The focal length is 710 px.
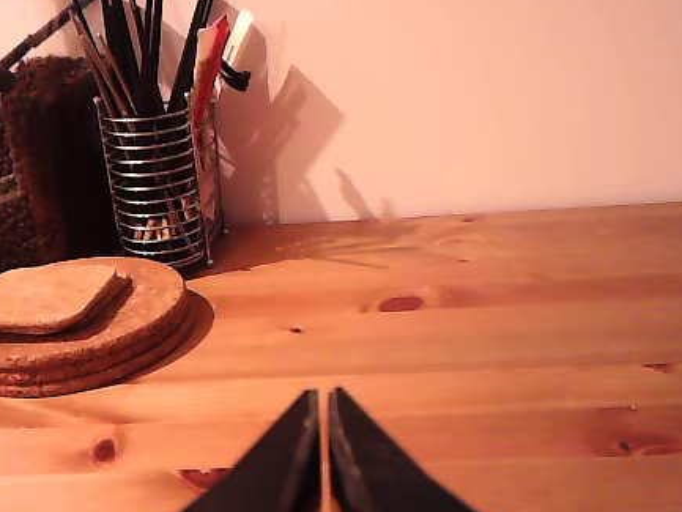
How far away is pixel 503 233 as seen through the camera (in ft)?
2.181

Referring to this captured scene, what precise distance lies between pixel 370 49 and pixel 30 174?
1.061 ft

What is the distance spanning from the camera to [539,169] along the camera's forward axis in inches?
28.45

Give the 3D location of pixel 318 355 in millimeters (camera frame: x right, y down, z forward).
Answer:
(-15, 67, 478)

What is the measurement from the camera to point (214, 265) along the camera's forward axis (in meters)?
0.631

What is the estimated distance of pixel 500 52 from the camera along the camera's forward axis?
67.3 centimetres

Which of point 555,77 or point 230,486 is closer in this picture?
point 230,486

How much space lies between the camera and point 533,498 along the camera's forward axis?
1.148 ft

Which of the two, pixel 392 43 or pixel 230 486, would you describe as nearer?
pixel 230 486

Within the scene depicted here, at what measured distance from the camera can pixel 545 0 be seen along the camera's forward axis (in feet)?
2.151

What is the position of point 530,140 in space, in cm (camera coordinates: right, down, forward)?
(18.4, -11.3, 71.0)

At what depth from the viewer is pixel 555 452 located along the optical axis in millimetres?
380

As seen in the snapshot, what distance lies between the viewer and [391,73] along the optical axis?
0.673 meters

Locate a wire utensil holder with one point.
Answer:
(158, 185)

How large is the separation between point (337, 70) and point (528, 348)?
32.9cm

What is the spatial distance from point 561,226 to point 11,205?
0.480 meters

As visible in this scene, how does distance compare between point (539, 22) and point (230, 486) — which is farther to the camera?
point (539, 22)

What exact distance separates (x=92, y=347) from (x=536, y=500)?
0.257 m
